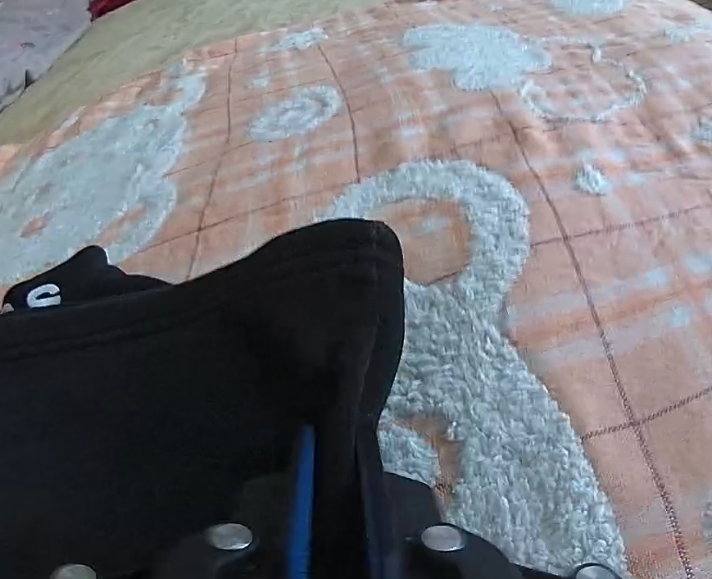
### How far does the surface at (x=632, y=546) lie from the point of view of this shot (inches)?
3.9 in

### Is the surface at (x=188, y=492) at a shallower depth than the surface at (x=324, y=211)?
yes

### Kindly provide the distance between the surface at (x=290, y=374) and the surface at (x=392, y=558). Measure in inches.
3.1 in

### Check whether the surface at (x=392, y=558) lies at a greater depth than the surface at (x=238, y=363).
no

### Estimate how far the surface at (x=632, y=546) lies from the surface at (x=238, y=363) in the physical scene. Measure in inches.
4.9 in

### Of the surface at (x=290, y=374) and the surface at (x=396, y=126), which sits deeper in the scene?
the surface at (x=396, y=126)

### If you stretched a string from the surface at (x=324, y=211) straight to the surface at (x=188, y=492), how long would it be (inches)?
5.3 in

